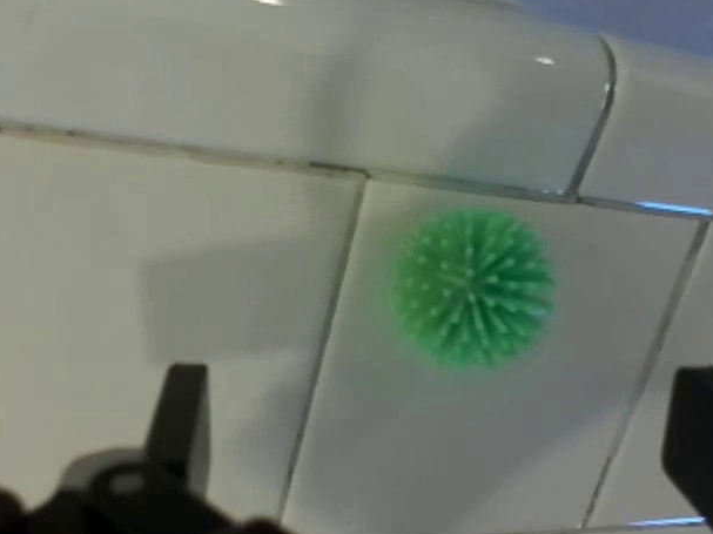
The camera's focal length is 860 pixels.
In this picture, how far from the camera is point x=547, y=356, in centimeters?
25.4 cm.
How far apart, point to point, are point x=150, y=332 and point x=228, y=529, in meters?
0.110 m.
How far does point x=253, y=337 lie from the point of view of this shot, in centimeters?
21.2 cm.
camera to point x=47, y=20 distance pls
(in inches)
6.5 in.
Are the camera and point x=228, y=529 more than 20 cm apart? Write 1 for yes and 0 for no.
0
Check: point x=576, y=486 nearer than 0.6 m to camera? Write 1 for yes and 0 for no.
1
